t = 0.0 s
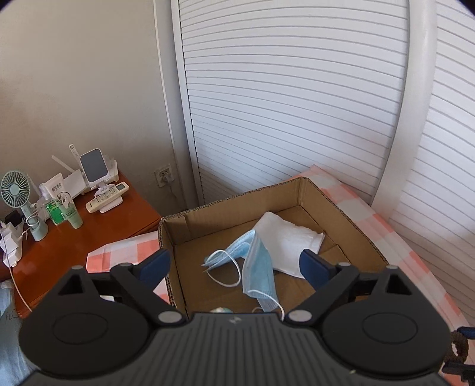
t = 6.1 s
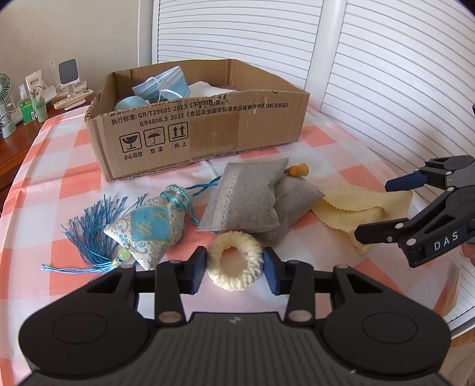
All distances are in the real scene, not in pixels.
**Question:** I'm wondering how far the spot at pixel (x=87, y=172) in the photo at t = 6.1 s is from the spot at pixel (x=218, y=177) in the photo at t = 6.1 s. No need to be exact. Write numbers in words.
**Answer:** One hundred fifty-seven millimetres.

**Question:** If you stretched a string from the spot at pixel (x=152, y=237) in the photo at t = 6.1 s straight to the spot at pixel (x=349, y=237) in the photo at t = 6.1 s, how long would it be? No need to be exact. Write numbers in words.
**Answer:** One hundred seventy-one millimetres.

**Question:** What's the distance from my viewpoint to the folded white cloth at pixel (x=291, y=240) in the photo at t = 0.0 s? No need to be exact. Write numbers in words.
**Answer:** Three hundred twenty-four millimetres.

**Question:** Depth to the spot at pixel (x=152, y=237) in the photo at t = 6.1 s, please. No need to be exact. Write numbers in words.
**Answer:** One hundred forty-seven millimetres.

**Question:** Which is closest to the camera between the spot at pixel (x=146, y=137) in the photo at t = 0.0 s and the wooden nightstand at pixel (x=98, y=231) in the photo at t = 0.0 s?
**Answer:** The wooden nightstand at pixel (x=98, y=231) in the photo at t = 0.0 s.

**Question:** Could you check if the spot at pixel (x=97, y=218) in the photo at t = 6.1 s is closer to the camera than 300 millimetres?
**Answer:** Yes.

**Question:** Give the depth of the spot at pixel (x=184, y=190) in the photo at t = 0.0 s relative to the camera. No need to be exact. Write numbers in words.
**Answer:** One thousand sixty-one millimetres.

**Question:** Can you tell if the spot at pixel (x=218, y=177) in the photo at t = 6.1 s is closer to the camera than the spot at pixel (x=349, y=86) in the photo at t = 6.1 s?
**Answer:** Yes.

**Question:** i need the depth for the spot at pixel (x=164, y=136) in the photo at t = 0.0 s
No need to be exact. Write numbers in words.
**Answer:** Eight hundred fifty-six millimetres.

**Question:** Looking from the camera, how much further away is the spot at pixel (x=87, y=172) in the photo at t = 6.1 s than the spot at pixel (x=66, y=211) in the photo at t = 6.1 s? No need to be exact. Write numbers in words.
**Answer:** Forty-one millimetres.

